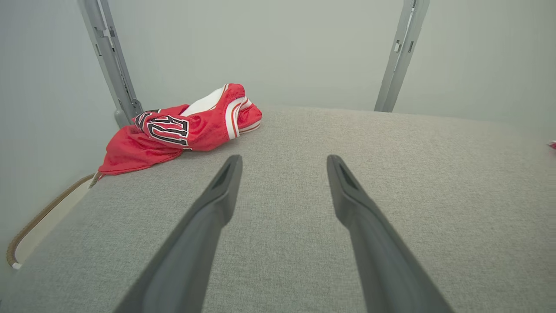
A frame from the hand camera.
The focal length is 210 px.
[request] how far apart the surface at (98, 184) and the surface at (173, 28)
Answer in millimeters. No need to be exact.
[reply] 627
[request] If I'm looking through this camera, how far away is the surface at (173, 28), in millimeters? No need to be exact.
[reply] 717
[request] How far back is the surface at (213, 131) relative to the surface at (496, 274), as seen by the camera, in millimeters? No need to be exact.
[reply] 125
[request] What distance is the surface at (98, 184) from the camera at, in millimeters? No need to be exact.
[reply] 314
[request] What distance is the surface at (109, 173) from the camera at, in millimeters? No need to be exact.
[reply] 325
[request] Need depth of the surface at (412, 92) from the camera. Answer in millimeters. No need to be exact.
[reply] 778
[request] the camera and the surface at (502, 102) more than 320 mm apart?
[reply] yes
